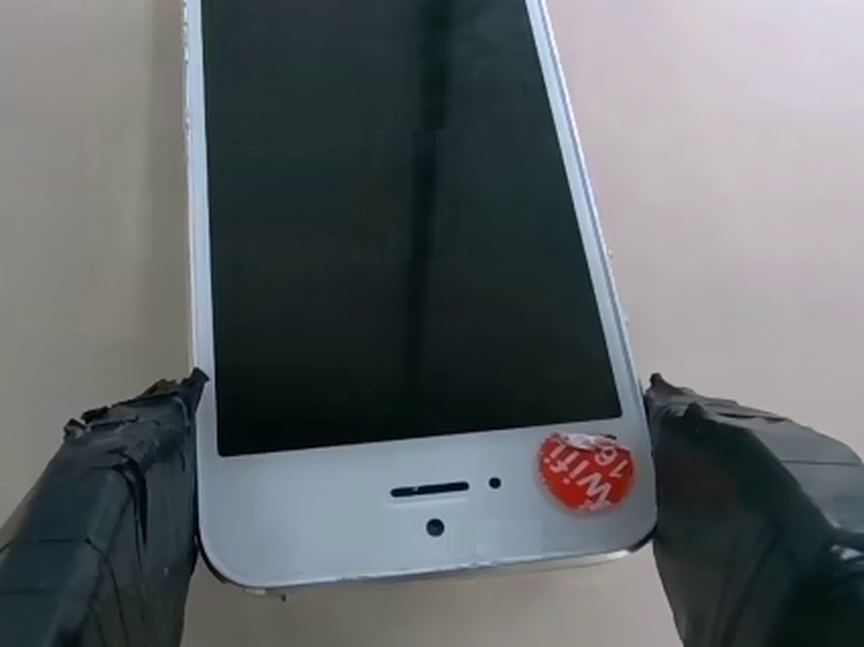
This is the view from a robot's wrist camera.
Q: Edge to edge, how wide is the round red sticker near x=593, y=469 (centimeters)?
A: 1.1 centimeters.
